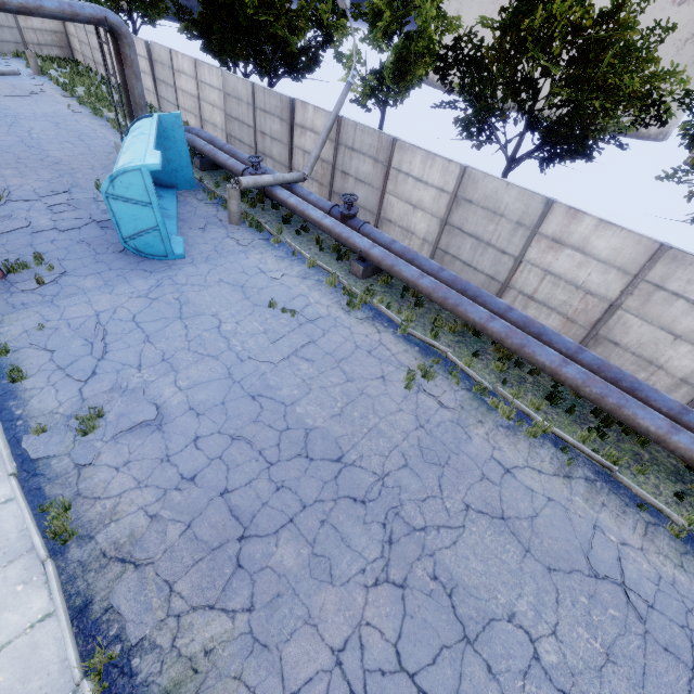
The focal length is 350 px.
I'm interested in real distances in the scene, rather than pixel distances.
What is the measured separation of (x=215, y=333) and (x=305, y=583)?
608 cm

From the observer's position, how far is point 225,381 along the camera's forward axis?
791 centimetres

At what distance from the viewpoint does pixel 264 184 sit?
13.1 metres

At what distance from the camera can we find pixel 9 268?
9234 mm

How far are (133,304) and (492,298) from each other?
32.7 ft

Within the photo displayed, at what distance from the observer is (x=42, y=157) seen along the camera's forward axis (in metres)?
15.2

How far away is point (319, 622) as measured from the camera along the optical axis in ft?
16.4

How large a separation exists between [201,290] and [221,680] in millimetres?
8703

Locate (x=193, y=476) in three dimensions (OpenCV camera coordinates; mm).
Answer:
(-2758, 2330, 6238)

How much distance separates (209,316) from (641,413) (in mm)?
10587

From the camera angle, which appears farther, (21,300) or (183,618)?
(21,300)

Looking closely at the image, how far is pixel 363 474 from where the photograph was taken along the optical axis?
6805 millimetres

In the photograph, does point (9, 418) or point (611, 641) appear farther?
point (9, 418)

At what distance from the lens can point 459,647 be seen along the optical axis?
5.07 m

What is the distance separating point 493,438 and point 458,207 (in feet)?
25.5

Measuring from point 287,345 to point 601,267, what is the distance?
28.9ft

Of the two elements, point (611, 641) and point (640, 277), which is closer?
point (611, 641)

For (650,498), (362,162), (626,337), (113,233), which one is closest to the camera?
(650,498)

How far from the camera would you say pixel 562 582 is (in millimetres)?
5945

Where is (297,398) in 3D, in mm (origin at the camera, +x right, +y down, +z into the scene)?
(-1122, 1171, 7891)

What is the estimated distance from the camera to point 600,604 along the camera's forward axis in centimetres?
580

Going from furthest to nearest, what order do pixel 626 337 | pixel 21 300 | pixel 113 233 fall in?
pixel 113 233 → pixel 626 337 → pixel 21 300

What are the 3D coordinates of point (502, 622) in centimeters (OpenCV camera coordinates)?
(241, 428, 538)
